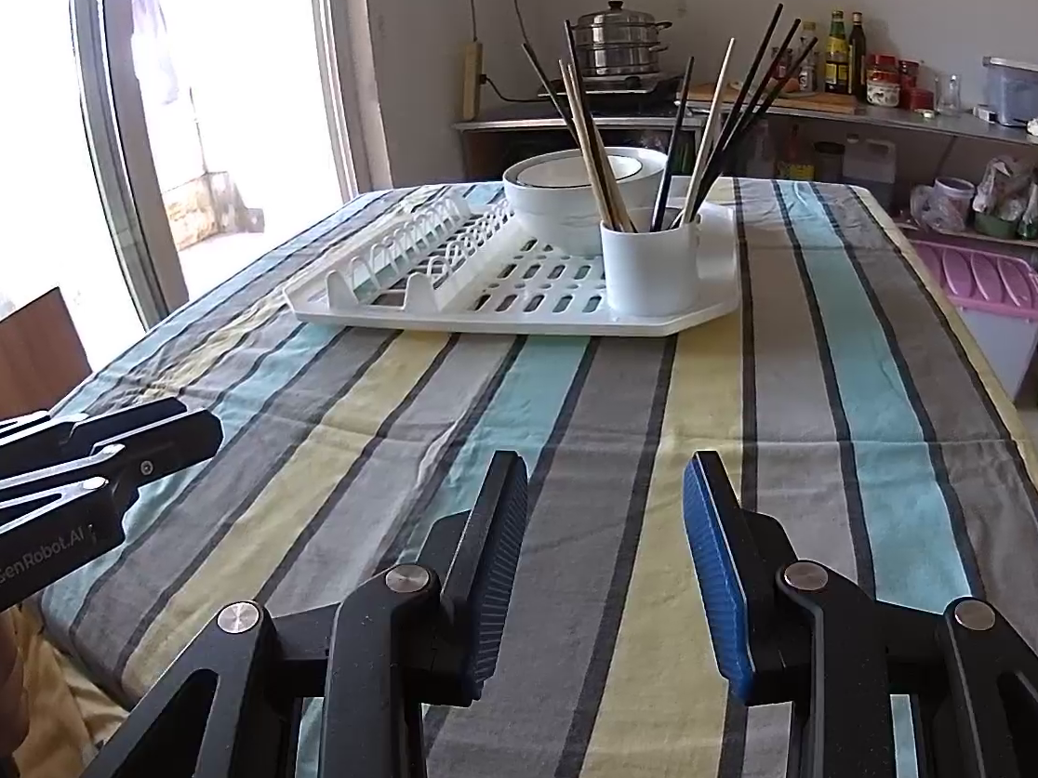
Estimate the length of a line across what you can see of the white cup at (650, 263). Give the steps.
Actual size ≈ 6.4 cm
Edges: (604, 263), (697, 263)
Size in pixels = 697 - 604 = 93 px
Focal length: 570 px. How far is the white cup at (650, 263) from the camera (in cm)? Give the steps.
Distance from the camera = focal length · actual size / size in pixels = 570 · 6.4 / 93 = 39.2 cm
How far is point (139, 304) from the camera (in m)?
0.910
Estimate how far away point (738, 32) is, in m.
1.573
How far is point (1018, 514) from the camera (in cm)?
21.5
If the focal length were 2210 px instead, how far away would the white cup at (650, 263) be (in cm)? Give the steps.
Distance from the camera = focal length · actual size / size in pixels = 2210 · 6.4 / 93 = 152.1 cm
